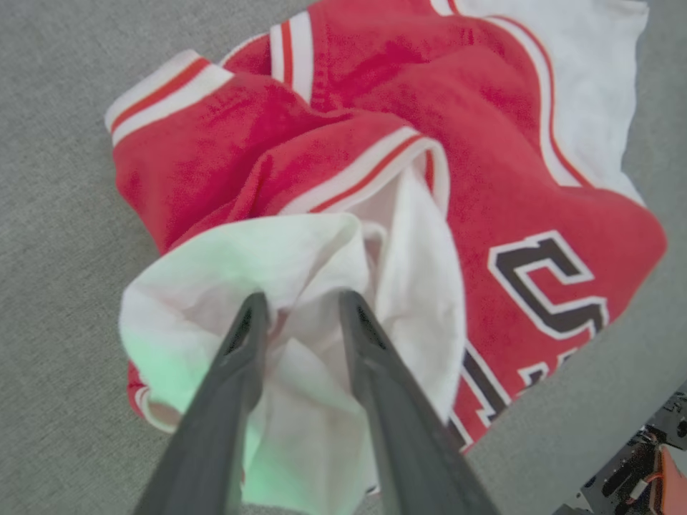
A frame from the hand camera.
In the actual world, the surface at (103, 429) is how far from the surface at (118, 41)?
The direct distance between the surface at (103, 429) and the surface at (118, 41) works out to 6.5 in.
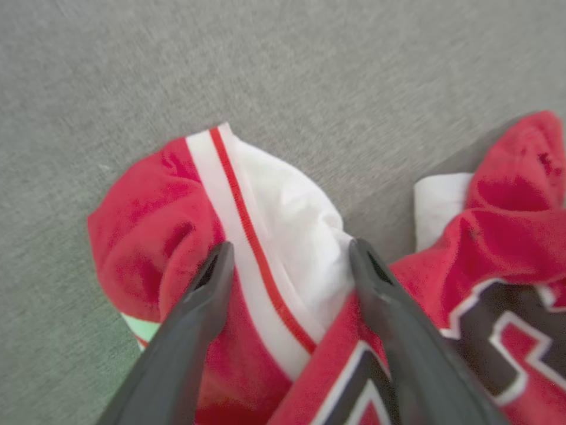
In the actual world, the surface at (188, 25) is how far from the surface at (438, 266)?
The direct distance between the surface at (188, 25) and the surface at (438, 266) works out to 5.4 in.
